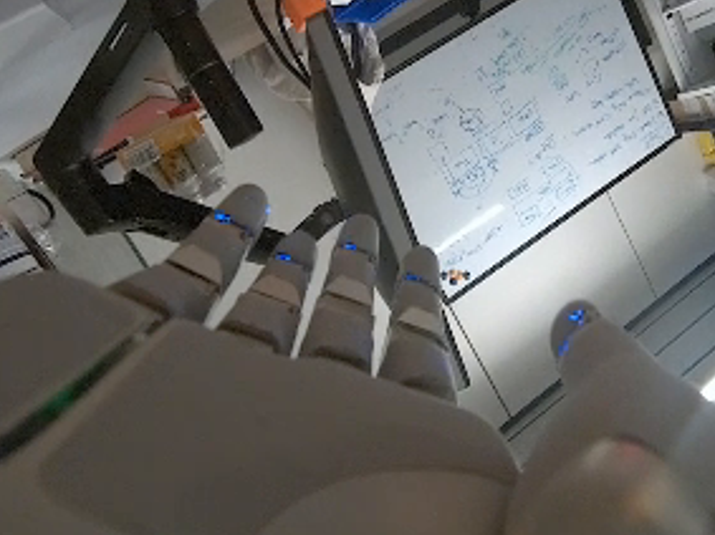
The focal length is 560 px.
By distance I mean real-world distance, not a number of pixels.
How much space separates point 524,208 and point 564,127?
332 mm

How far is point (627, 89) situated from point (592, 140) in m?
0.242

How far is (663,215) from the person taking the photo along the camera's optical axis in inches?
95.18

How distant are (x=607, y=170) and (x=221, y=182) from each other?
1.479m

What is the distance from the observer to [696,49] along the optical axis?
2.083 metres

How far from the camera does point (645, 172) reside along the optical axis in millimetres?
2367

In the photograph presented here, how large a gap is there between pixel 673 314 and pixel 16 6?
8.338 feet

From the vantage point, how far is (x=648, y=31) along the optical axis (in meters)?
2.068

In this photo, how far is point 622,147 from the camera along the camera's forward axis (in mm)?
2089

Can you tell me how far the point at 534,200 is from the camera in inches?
81.77

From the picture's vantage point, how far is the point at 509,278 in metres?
2.365

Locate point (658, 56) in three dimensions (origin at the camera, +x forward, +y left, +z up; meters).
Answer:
(2.130, -1.268, 0.821)

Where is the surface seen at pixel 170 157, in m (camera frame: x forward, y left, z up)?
(1.452, 0.443, 0.256)

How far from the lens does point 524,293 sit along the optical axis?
238.3 centimetres

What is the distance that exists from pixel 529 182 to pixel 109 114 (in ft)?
5.691

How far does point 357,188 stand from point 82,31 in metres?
0.309

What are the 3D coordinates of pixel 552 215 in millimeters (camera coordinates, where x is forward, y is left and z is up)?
(2101, -775, 190)

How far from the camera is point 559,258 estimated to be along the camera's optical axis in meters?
2.377
